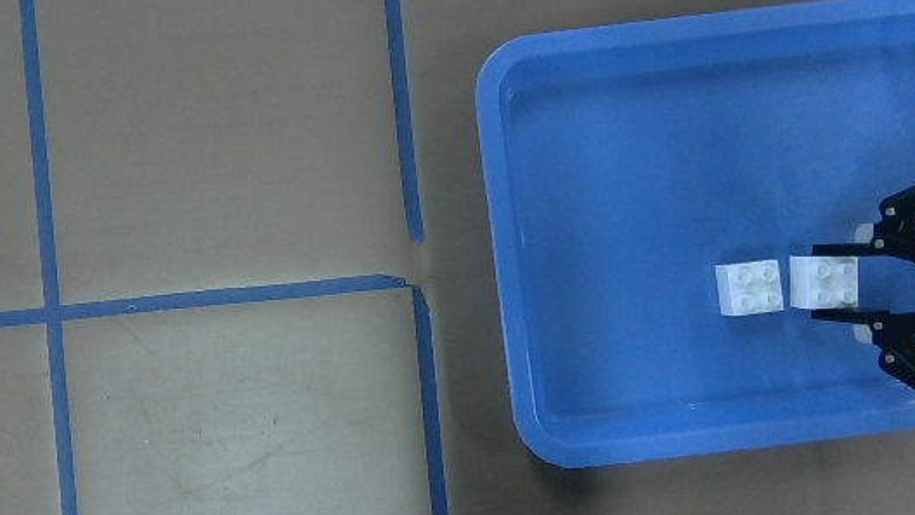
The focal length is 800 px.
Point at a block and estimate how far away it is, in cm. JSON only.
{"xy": [747, 285], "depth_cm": 50.0}
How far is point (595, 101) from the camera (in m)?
0.523
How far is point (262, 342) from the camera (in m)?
0.526
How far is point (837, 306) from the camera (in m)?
0.494
